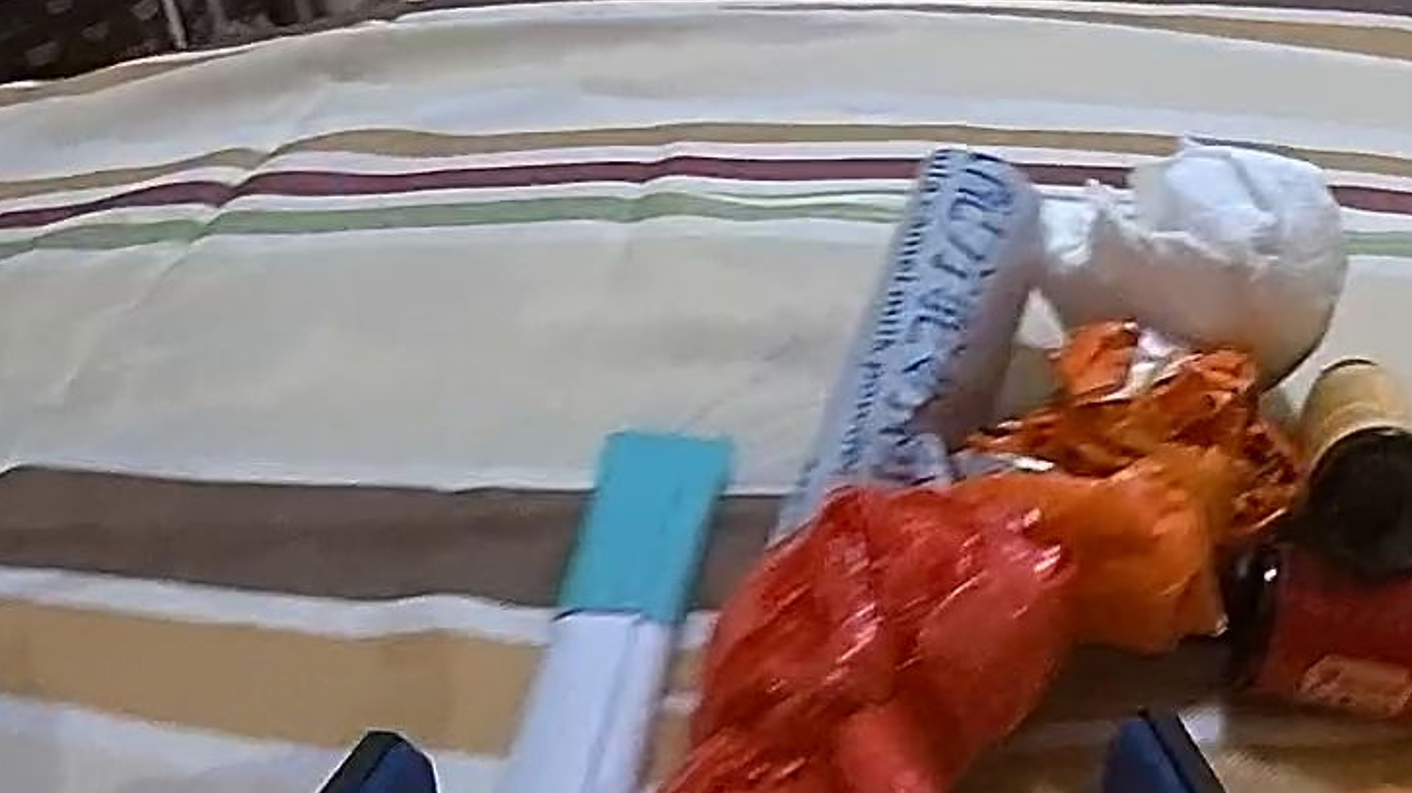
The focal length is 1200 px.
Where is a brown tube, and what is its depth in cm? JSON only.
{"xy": [1376, 457], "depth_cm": 15.2}
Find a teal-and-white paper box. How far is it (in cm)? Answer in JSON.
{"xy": [623, 628], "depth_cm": 18.3}
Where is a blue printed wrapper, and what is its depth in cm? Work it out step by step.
Pixel: (934, 317)
Endpoints: (858, 334), (992, 388)
Span in pixels = √((992 − 858)² + (388 − 334)²) = 144 px
Actual span ≈ 2.4 cm
Distance = focal length × actual span / span in pixels = 1200 × 2.4 / 144 = 20.0 cm
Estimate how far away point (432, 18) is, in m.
0.41
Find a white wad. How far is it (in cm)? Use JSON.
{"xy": [1228, 249], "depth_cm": 18.2}
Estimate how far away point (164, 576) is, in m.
0.21
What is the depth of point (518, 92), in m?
0.35
